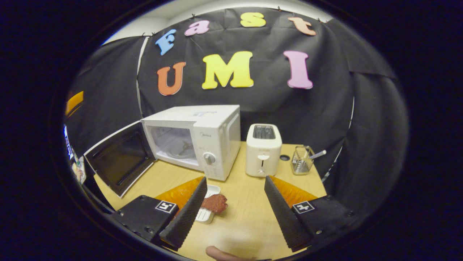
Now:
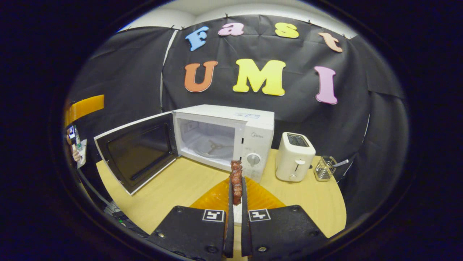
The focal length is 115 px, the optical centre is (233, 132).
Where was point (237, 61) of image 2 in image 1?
[204, 59]
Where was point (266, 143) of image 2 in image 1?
[215, 141]
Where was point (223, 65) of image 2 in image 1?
[191, 65]
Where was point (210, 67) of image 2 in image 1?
[179, 69]
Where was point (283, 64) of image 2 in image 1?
[250, 54]
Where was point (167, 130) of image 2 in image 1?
[139, 138]
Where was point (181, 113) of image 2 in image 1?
[148, 121]
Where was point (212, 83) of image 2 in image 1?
[183, 84]
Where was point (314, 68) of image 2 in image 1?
[284, 53]
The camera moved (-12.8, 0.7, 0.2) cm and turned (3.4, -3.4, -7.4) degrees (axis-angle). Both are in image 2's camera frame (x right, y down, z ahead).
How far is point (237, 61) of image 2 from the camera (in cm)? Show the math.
In image 1: (204, 59)
Lens distortion: too large to triangulate
Estimated depth: about 67.6 cm
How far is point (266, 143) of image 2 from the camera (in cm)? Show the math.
In image 1: (215, 141)
Lens distortion: small
Without the rotation = (215, 141) rotated by (-3.4, 3.4, 7.4) degrees = (220, 146)
Shift in x = 220 - 266 = -46 px
Pixels from centre = 220 - 233 = -13 px
Depth = (focal length * move right - pixels from centre * move ahead) / shift = (115 * (-12.8) - (-13) * 0.2) / (-46) = (-1472 - (-2.6)) / (-46) = -1469.4 / (-46) = 31.9 cm
